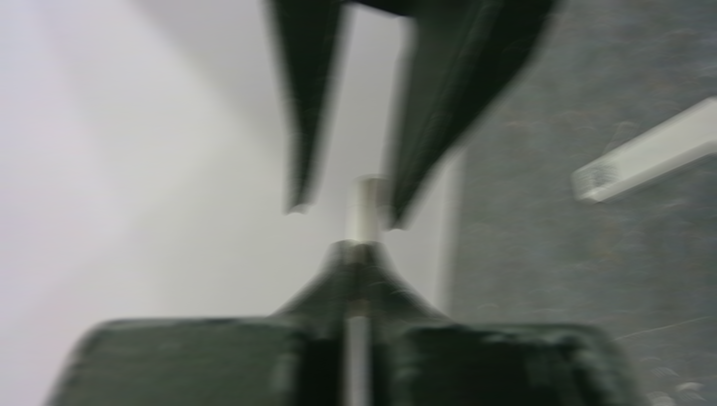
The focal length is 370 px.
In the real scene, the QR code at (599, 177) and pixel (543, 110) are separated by 17 cm, point to point.
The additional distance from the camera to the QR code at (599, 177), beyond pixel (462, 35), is 26 cm.
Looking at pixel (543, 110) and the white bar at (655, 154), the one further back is pixel (543, 110).
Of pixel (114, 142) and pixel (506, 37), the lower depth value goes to pixel (506, 37).
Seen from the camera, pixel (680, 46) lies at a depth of 34 cm.
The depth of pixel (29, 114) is 53 cm.
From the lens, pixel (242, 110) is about 62 cm away.
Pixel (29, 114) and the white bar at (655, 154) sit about 78 cm from each other.
